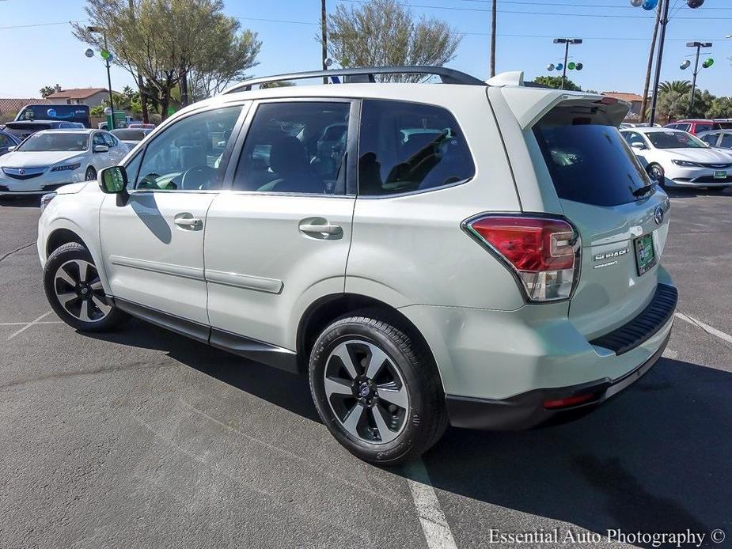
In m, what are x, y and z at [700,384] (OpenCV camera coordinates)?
(2.20, 0.72, 3.78)

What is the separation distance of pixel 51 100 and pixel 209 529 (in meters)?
75.9

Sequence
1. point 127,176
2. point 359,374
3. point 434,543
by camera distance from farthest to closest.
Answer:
point 127,176, point 359,374, point 434,543

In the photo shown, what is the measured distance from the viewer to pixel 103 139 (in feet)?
46.0

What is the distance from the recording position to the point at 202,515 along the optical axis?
2.56 metres

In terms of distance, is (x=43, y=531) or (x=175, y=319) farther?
(x=175, y=319)

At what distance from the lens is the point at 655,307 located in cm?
304

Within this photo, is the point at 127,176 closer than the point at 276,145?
No

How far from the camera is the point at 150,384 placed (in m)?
3.83

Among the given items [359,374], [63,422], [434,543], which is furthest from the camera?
[63,422]

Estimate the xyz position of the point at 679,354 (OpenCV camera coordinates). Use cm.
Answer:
(232, 59, 427)

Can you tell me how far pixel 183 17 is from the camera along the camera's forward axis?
30.8m

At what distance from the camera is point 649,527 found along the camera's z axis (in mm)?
2465

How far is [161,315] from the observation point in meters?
3.87

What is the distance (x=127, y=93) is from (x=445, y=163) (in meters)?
70.0

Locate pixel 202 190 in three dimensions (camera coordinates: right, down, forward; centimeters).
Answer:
(-100, -51, 352)

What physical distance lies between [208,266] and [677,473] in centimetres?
273

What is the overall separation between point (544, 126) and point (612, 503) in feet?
5.68

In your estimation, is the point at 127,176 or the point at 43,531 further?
the point at 127,176

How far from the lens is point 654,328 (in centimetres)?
281

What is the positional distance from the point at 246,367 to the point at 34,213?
9208 millimetres

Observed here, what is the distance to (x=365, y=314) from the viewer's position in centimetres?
277

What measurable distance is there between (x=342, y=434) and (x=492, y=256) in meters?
1.27
